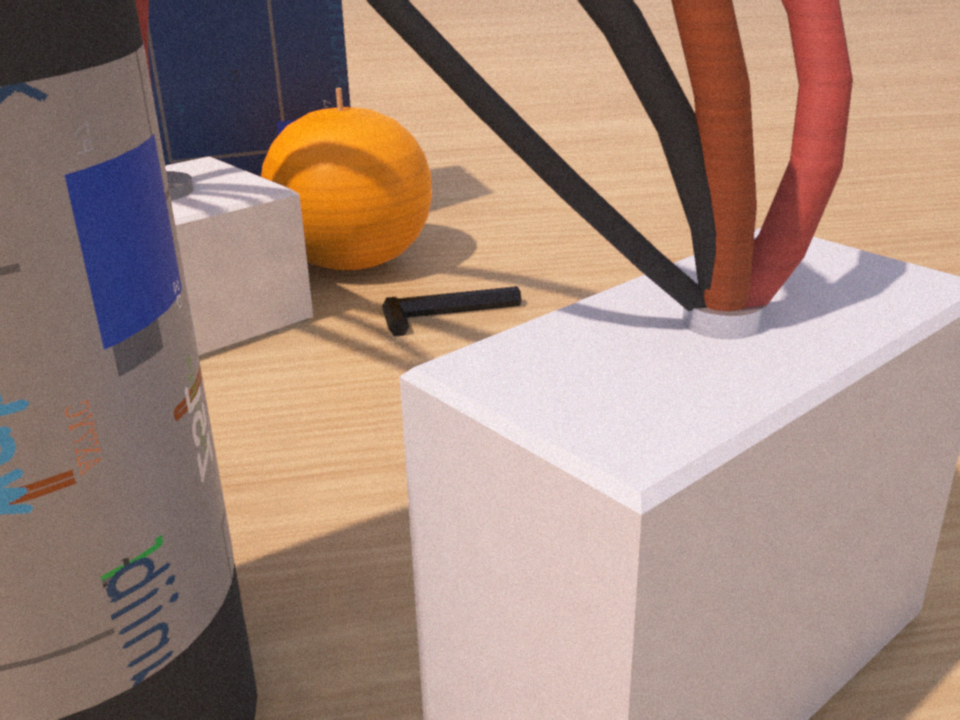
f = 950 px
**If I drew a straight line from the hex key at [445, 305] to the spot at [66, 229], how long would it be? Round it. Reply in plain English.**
About 28 centimetres apart.

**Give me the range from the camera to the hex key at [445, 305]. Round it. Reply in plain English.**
Maybe 42 centimetres.

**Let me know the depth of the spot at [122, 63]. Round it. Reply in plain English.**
Somewhere near 15 centimetres.

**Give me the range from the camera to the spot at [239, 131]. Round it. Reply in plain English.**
48 centimetres.

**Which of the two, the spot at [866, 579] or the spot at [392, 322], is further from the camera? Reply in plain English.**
The spot at [392, 322] is further.

